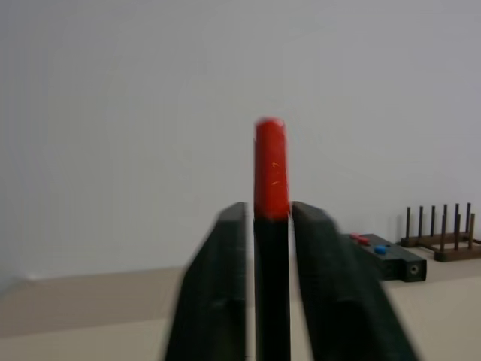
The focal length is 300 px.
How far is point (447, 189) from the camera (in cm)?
76.8
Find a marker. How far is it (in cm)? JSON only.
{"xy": [271, 198], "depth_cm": 9.6}
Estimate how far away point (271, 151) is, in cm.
9.9
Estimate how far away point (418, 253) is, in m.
0.665
